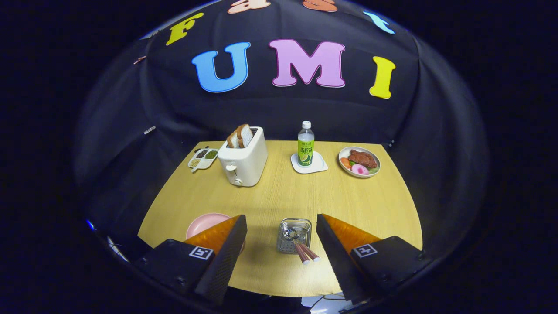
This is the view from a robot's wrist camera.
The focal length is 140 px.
### I need to know which is nearer the camera, the coaster at column 318, row 165 or the holder at column 294, row 236.
The holder

### how about the table at column 270, row 196, is it farther than 80 cm from the camera
(Y/N)
N

### Tell me the distance between the table at column 270, row 196 and the small spice tray at column 203, row 158.
Approx. 47.6 cm

### How far does the camera sit from the small spice tray at column 203, row 158?
Approx. 71.1 cm

### Checking: how far is the bottle at column 306, row 145 from the spot at column 249, row 175?
Approx. 24.3 cm

